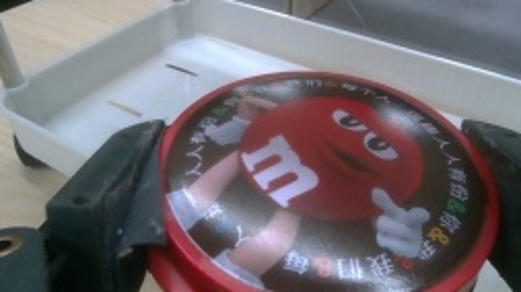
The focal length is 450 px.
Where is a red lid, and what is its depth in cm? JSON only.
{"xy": [334, 210], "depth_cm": 7.5}
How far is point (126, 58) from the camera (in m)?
0.364
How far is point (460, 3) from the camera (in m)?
2.172
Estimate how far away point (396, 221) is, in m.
0.075
